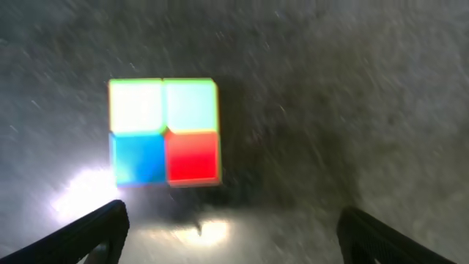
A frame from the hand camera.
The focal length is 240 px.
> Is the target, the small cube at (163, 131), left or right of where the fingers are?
From what I can see, left.
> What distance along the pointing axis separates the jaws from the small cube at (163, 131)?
31 mm more.
